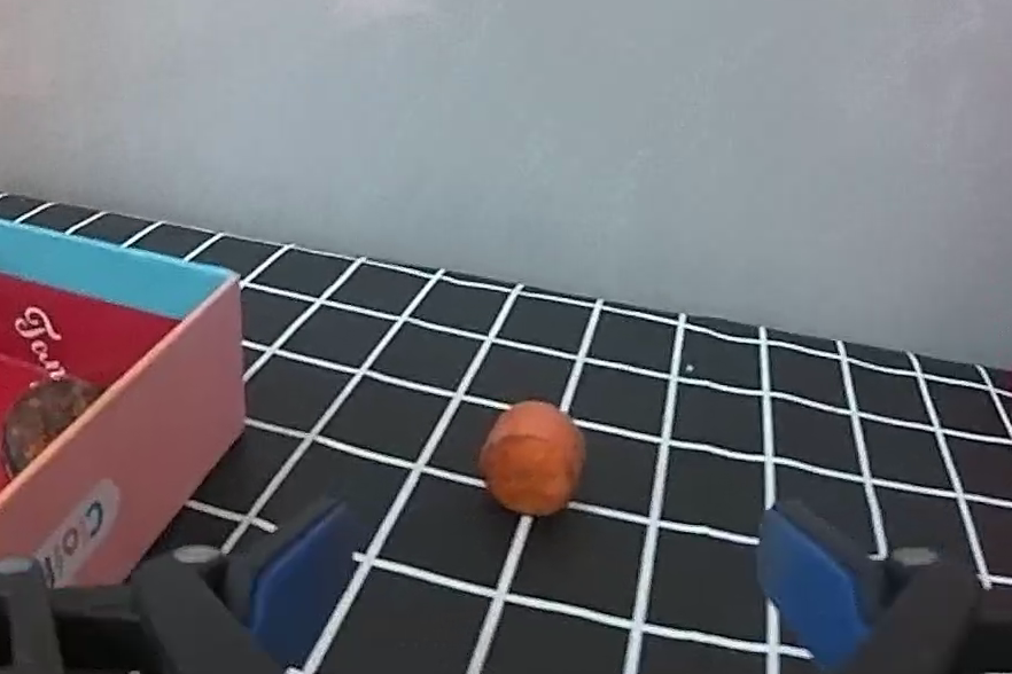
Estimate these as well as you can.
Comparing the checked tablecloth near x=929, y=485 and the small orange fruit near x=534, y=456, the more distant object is the checked tablecloth.
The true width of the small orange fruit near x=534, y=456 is 3 centimeters.
